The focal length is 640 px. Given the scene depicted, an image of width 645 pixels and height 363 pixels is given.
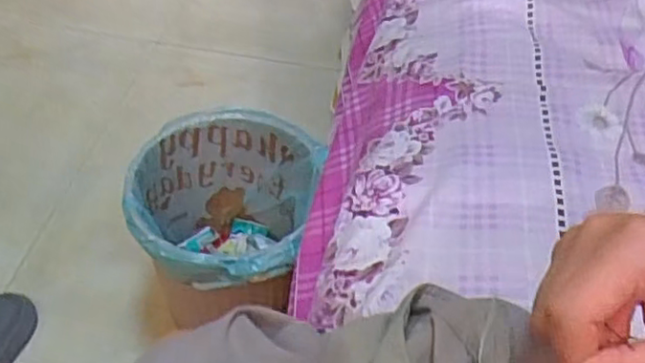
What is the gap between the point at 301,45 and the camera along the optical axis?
55.22 inches

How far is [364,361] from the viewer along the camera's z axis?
344mm

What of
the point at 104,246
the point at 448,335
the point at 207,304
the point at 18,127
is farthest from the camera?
the point at 18,127

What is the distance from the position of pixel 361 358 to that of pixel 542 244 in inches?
10.19

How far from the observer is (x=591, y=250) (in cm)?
26.3

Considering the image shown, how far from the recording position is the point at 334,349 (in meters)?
0.350

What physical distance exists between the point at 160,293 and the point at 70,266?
0.603ft

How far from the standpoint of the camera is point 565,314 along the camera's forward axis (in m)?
0.254

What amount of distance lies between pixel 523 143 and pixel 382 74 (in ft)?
0.641

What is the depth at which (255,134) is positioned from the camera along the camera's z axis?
88.9cm

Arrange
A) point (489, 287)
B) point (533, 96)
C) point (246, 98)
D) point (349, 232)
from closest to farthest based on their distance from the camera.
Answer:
1. point (489, 287)
2. point (349, 232)
3. point (533, 96)
4. point (246, 98)

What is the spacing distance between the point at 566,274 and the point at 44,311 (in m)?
0.876

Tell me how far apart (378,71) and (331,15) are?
2.706ft

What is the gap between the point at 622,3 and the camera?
809 millimetres

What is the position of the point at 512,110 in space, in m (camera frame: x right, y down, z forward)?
(0.195, -0.073, 0.658)

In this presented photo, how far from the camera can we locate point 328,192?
2.304 ft

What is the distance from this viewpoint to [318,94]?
1397 mm

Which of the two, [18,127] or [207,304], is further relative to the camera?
[18,127]

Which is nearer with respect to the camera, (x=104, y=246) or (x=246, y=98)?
(x=104, y=246)

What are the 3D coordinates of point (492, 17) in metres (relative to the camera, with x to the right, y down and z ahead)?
(0.201, -0.194, 0.756)

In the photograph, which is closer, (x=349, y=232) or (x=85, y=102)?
(x=349, y=232)

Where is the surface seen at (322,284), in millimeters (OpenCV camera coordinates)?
(0, 92, 572)

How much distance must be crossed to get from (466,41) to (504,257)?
11.86 inches
